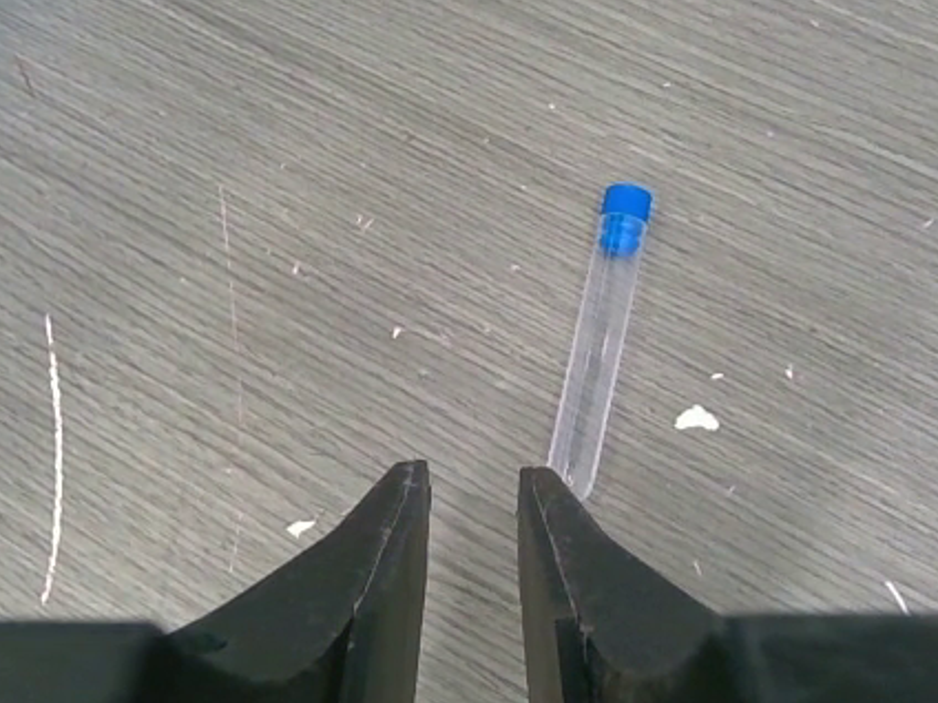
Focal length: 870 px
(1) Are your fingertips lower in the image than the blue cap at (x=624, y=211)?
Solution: yes
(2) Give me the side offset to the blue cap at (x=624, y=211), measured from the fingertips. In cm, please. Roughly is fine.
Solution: 4 centimetres right
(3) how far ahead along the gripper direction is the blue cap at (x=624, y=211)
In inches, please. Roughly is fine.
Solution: 4 inches
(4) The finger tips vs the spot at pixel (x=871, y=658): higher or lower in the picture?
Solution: higher
